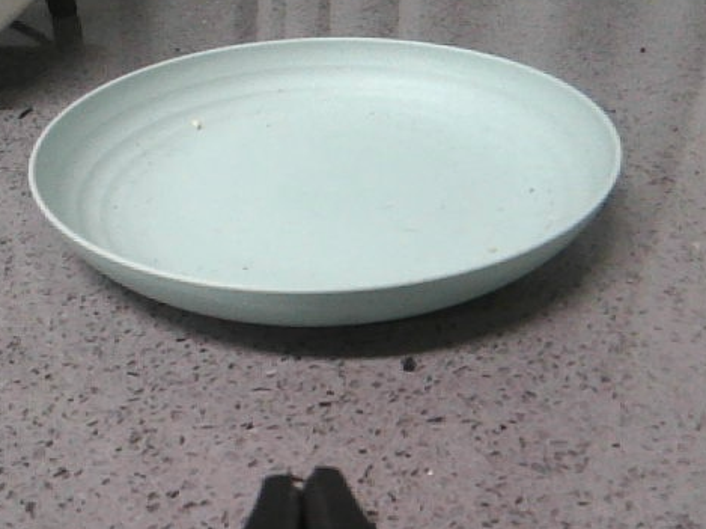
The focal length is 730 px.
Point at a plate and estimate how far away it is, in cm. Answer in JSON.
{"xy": [307, 183], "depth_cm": 28.5}
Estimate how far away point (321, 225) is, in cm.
25.9
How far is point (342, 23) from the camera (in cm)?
46.8
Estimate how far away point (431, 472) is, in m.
0.174
